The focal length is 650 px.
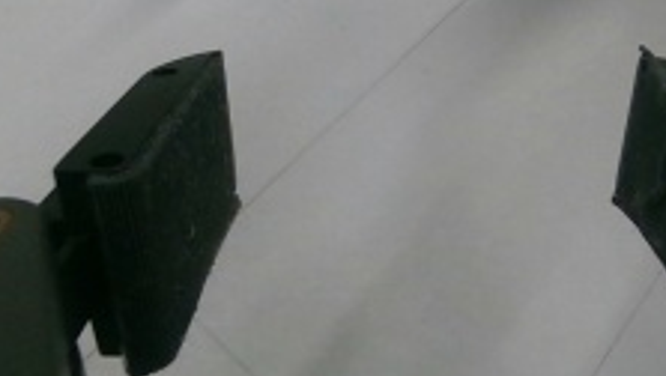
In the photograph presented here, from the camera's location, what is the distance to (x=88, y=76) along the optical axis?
19.8cm

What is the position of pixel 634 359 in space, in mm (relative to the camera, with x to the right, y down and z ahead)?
(69, 39, 144)

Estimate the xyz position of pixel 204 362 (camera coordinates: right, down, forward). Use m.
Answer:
(-0.029, 0.040, 0.155)

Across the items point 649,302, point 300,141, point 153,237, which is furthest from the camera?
point 300,141

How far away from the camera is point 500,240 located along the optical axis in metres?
0.161

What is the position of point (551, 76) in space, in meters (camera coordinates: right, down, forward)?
(0.064, -0.033, 0.183)

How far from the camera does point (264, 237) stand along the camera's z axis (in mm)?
169

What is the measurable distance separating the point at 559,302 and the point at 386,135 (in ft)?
0.209

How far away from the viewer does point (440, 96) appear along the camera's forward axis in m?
0.183

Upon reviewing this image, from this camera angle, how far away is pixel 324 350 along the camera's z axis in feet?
0.505

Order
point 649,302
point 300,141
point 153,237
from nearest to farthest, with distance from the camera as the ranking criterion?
point 153,237, point 649,302, point 300,141

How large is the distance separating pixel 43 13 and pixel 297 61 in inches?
3.36

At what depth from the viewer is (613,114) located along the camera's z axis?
0.575 ft

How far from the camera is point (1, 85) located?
0.199 m

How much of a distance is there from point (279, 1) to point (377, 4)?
31 millimetres

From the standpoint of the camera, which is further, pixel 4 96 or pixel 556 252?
pixel 4 96

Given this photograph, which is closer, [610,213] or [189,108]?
[189,108]

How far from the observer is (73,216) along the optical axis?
78 mm

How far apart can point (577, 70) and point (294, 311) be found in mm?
106

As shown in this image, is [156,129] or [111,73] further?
[111,73]

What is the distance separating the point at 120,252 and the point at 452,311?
0.095 metres

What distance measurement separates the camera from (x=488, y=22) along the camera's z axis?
7.65 inches

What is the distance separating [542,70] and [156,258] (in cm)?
13.9
